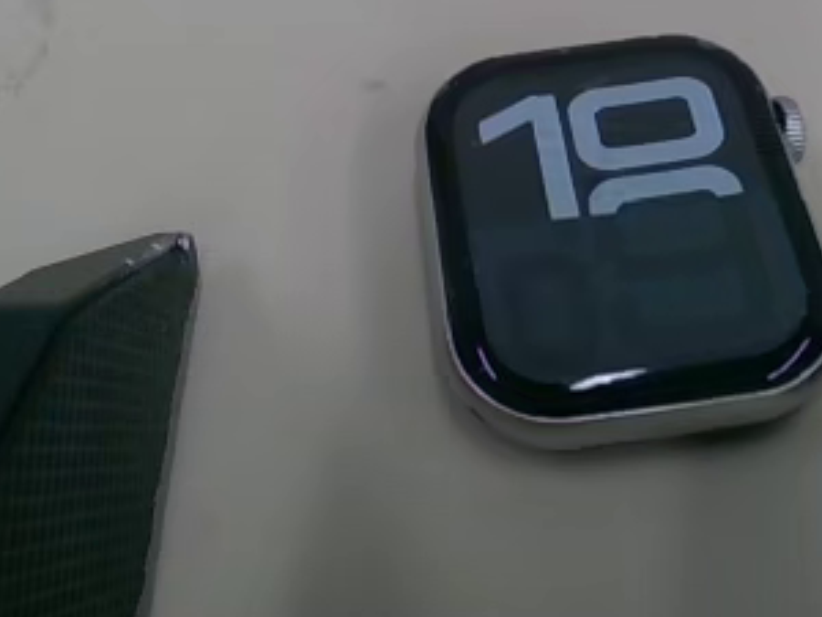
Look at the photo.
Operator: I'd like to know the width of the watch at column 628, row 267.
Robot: about 0.033 meters
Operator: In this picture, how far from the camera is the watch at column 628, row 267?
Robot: about 0.089 meters
